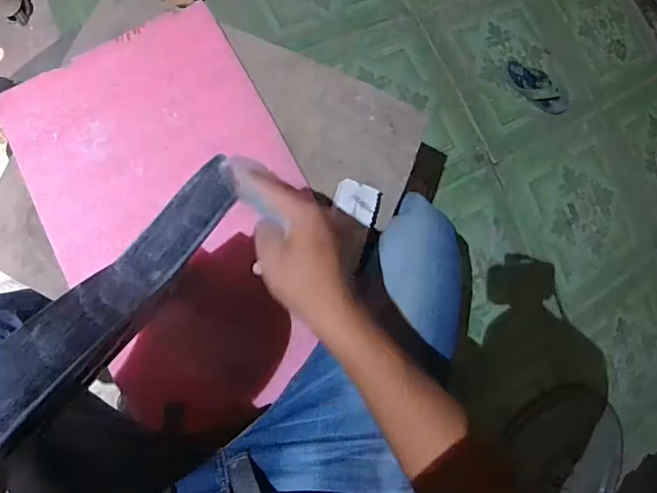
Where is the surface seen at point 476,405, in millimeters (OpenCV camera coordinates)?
(343, 346, 1165)

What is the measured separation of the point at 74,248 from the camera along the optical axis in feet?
2.129

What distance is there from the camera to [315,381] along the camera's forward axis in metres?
0.594

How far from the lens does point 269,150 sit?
2.332ft

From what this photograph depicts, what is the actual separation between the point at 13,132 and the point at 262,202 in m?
0.419

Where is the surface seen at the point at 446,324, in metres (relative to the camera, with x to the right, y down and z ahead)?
(0.137, 0.087, 0.613)

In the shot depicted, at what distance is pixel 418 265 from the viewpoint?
617mm

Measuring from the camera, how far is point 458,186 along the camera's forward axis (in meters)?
1.205

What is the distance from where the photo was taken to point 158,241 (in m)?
0.406

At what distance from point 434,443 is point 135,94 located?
560 millimetres

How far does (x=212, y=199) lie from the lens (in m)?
0.430

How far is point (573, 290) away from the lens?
4.097ft

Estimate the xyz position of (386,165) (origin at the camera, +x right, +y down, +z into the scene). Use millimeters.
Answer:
(81, -106, 746)

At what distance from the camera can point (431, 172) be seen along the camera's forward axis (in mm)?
1176
